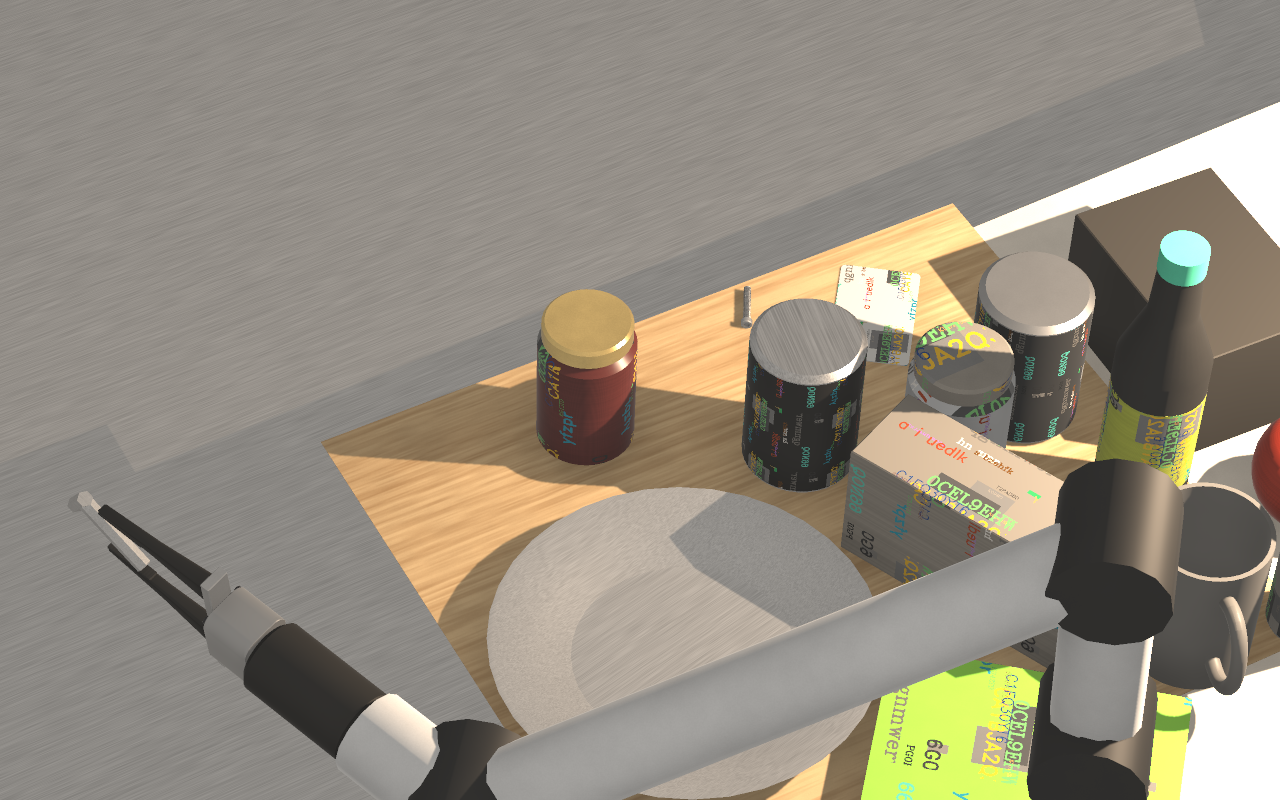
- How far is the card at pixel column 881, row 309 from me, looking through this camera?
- 240 cm.
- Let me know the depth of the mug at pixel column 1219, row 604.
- 213 cm.
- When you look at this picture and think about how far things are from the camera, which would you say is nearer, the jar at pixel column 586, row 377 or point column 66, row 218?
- The jar at pixel column 586, row 377.
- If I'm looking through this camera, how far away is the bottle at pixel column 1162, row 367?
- 216 cm.
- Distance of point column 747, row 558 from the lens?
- 224 cm.
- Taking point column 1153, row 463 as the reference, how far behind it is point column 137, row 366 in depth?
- 114 cm.
